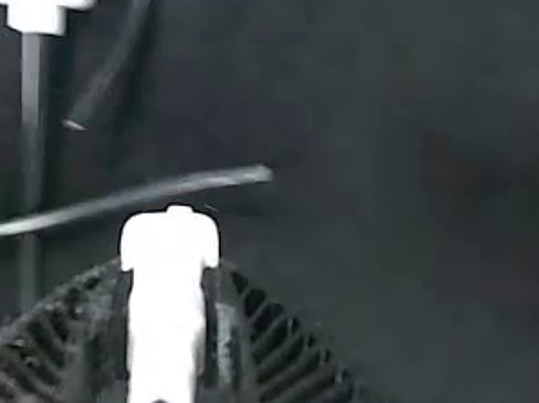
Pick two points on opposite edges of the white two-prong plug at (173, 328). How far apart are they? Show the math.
True size ≈ 1.2 cm
Opposite edges: (127, 328), (205, 328)
Apparent size = 205 − 127 = 78 px
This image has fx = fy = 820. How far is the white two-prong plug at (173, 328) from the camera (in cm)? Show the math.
Distance = focal length × true size ÷ apparent size = 820 × 1.2 ÷ 78 = 12.6 cm
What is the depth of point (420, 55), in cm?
23.7
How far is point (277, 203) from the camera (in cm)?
23.9
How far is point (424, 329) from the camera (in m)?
0.246
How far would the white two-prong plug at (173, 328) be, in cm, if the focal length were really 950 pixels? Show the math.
Distance = focal length × true size ÷ apparent size = 950 × 1.2 ÷ 78 = 14.6 cm
